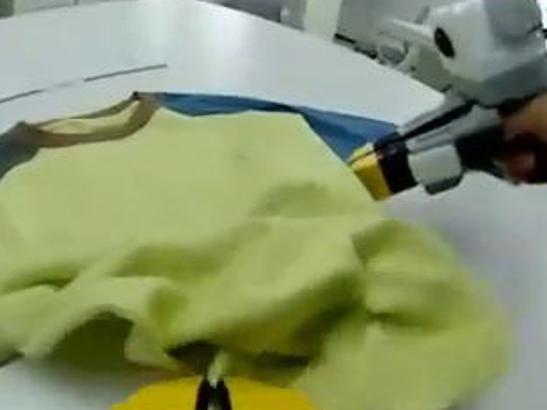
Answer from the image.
### Tell me how far into the scene the surface at (317,265) sits, measured from the camera.
14.0cm.

### Tell me how far into the scene the surface at (260,142) sits, measured from the camera.
28.5cm.

### how far is the surface at (317,265) from the surface at (260,142) in real life
16.4cm.

### Which one is more distant from the lens: the surface at (217,93) or the surface at (57,135)?
The surface at (217,93).

### how far away is the surface at (166,185) from the camera in this shot
23.6cm.

### Is the surface at (194,75) nearer than 32cm to the camera or not? (yes/no)
No.

### Say the depth of the surface at (109,71).
40.4cm.

